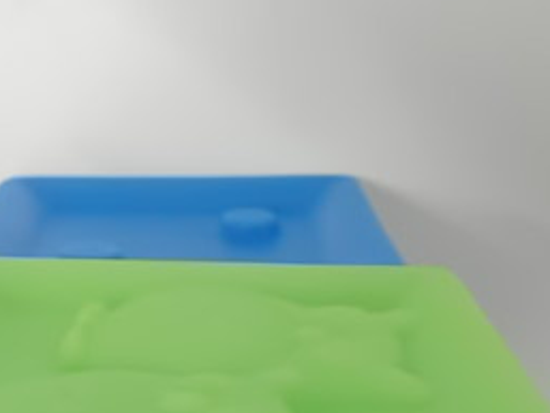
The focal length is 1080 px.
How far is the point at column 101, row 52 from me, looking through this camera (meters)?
0.158 meters
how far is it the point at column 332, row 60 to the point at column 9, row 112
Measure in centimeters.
4.8 centimeters
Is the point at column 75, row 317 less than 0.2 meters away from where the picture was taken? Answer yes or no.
yes
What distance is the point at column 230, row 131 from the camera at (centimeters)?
16.1 centimeters
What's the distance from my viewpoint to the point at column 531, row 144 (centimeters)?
16.5 centimeters
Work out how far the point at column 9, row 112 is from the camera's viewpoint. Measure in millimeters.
159 millimeters
